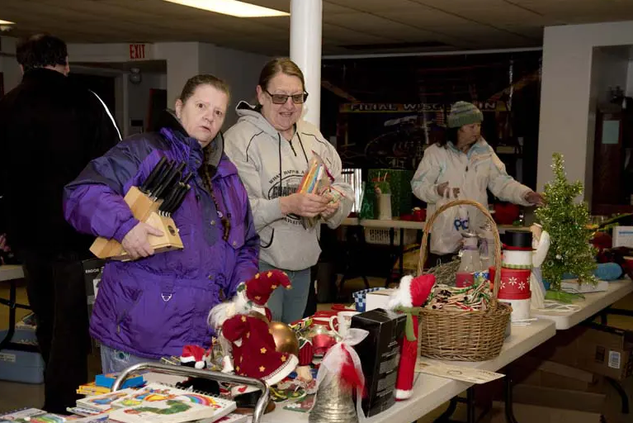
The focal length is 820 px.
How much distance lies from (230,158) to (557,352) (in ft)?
5.90

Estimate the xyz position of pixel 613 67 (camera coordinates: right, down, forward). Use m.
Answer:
(3.57, -1.73, 9.90)

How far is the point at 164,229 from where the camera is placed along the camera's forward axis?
2249 millimetres

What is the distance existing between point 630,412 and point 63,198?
3.69 meters

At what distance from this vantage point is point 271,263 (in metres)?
3.18

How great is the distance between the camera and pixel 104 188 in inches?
90.4

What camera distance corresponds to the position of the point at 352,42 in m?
10.3

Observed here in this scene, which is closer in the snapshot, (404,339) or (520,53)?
(404,339)

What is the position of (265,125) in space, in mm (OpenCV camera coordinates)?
(-199, -336, 3205)

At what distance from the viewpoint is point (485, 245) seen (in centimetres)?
328

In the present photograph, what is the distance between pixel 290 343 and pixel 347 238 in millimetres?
6643

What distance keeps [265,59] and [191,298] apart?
10.5 meters

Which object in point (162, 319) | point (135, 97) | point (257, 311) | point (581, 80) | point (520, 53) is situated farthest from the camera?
point (135, 97)

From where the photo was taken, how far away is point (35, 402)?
15.5 ft

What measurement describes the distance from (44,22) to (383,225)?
4.79m

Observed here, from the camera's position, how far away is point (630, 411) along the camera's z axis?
15.7ft

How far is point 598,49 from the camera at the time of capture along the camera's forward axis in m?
8.95

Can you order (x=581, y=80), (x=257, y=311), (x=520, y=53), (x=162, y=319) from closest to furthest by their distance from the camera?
(x=257, y=311)
(x=162, y=319)
(x=581, y=80)
(x=520, y=53)

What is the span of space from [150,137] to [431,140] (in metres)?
8.90

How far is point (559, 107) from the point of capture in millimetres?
9000

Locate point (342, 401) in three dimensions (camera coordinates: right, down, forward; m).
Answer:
(0.06, 0.40, 1.74)

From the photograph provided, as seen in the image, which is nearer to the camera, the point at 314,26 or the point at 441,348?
the point at 441,348

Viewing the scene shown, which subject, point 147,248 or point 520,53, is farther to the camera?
point 520,53
